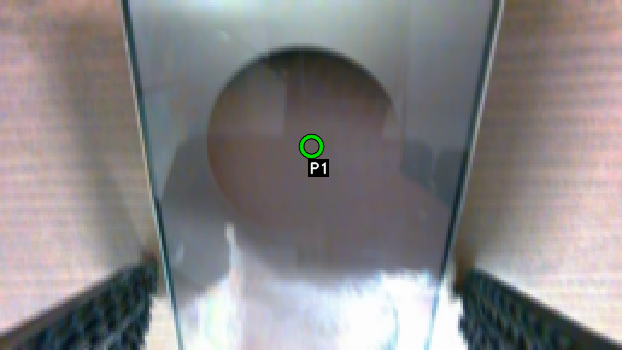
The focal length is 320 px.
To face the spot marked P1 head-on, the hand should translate 0.0 centimeters right and 4.4 centimeters up.
